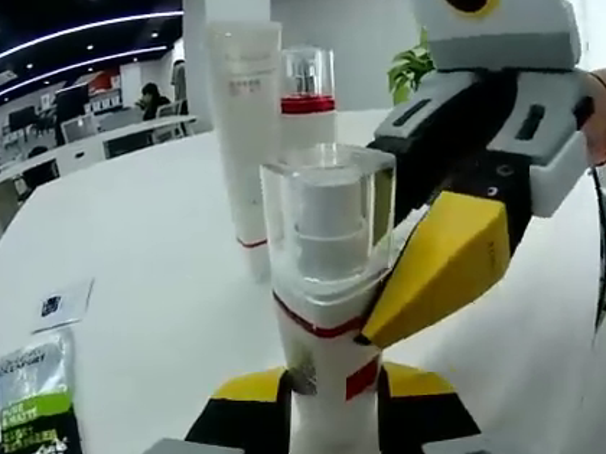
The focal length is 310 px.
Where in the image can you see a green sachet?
[23,441]

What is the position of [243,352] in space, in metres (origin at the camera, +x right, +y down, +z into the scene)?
(-0.036, 0.073, 0.166)

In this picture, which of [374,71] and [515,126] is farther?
[374,71]

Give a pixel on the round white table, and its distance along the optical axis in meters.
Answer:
(152, 252), 0.278 meters

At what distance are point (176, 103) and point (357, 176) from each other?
11.916 feet

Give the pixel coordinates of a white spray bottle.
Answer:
(326,283)

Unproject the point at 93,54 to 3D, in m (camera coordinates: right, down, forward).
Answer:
(-4.013, -3.214, 4.004)

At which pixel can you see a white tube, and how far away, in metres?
[243, 140], 0.183 metres

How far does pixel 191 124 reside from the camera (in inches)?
111.61

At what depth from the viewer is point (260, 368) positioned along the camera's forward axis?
0.155m

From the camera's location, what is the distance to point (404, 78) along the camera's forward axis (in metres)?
1.024

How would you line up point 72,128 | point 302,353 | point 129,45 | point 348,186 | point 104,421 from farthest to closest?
point 129,45, point 72,128, point 104,421, point 302,353, point 348,186

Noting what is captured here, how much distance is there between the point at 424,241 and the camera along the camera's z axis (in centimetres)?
7.3

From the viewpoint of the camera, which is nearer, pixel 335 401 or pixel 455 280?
pixel 455 280

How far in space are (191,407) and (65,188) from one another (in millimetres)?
728

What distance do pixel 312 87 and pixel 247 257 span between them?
0.432 ft

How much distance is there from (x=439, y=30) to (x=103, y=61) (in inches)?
256.80

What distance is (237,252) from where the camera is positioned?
0.270 metres

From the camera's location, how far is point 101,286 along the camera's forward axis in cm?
23.0

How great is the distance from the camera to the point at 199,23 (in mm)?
2269

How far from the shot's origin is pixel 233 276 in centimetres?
23.8

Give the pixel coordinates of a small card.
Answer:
[62,301]
